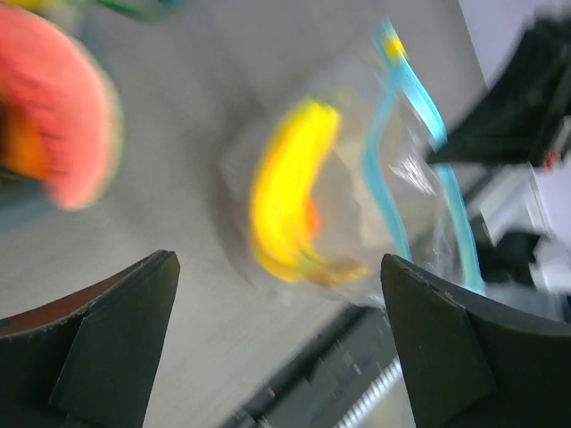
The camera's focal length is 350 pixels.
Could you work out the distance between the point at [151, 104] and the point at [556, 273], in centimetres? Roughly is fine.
roughly 55 cm
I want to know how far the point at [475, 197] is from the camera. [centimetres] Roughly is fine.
roughly 66 cm
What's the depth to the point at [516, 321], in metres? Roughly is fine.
roughly 0.07 m
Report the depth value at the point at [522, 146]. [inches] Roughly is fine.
roughly 11 in
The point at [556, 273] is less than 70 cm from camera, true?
yes
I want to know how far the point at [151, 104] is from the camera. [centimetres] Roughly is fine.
roughly 38 cm
